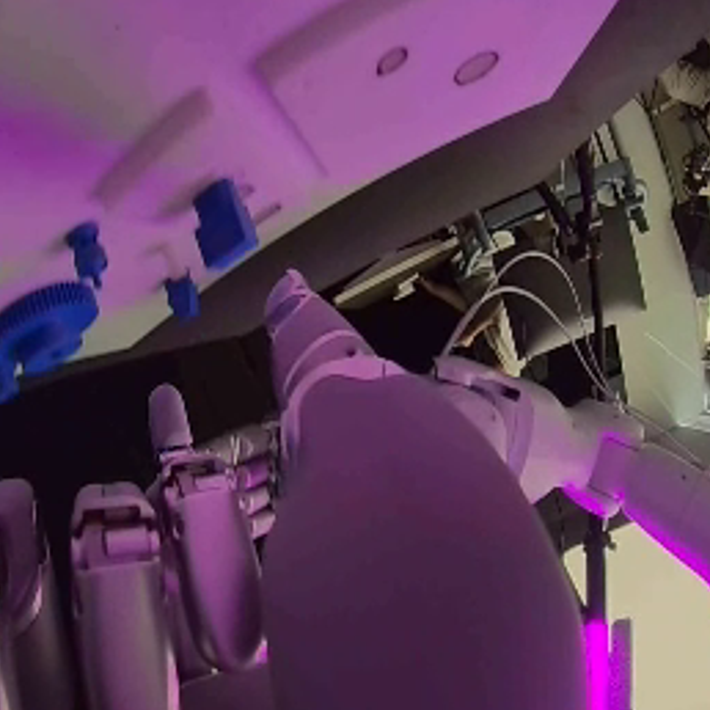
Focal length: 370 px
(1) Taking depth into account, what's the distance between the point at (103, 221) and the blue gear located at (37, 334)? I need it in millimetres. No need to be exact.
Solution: 64 millimeters
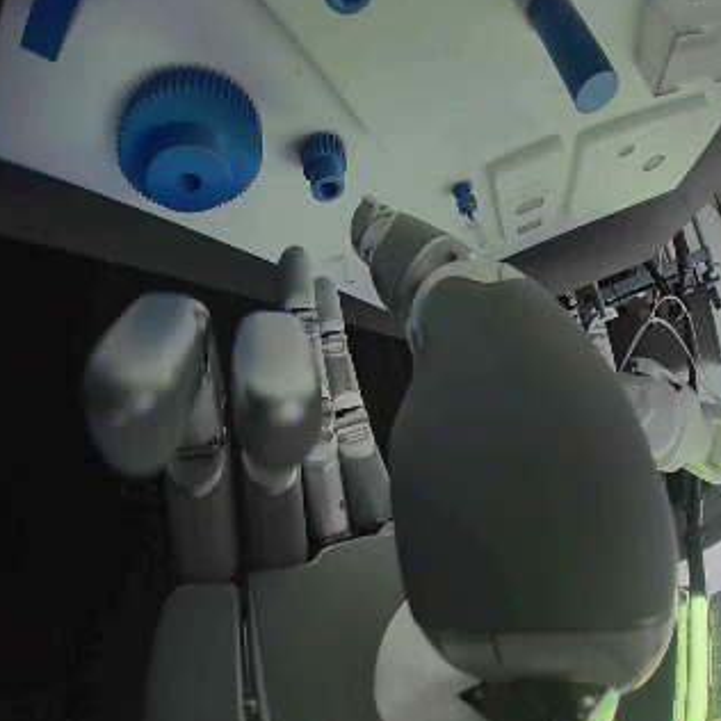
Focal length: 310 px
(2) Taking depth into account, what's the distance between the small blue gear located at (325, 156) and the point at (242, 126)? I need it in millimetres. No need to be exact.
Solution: 42 millimeters
